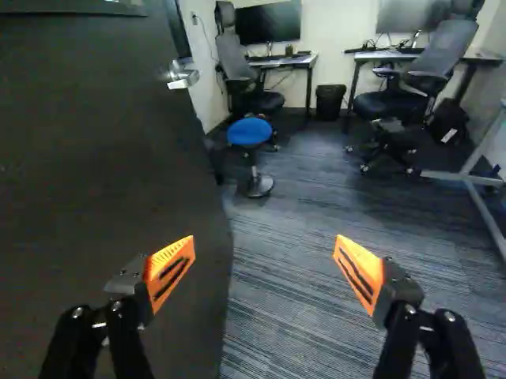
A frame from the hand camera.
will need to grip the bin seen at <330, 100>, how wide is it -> ~0.32 meters
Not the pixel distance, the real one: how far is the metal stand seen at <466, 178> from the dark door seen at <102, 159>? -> ~2.08 meters
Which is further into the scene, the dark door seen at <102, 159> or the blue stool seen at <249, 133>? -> The blue stool
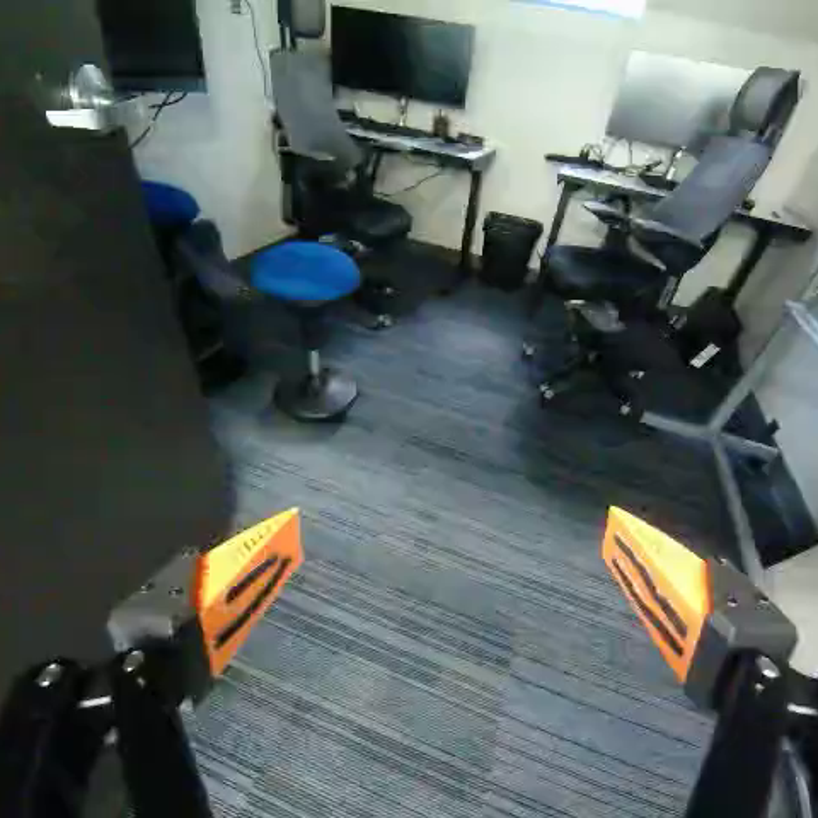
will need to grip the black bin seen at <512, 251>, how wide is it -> ~0.31 meters
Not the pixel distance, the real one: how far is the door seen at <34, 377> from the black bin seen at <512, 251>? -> ~2.48 meters
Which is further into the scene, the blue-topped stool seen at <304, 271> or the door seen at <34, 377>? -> The blue-topped stool
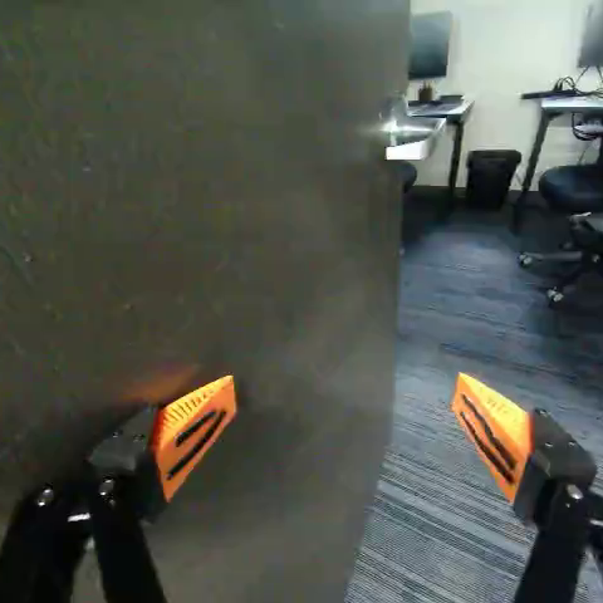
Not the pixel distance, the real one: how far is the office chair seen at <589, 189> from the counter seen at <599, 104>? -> ~0.79 meters
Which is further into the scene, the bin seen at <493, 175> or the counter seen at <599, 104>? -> The bin
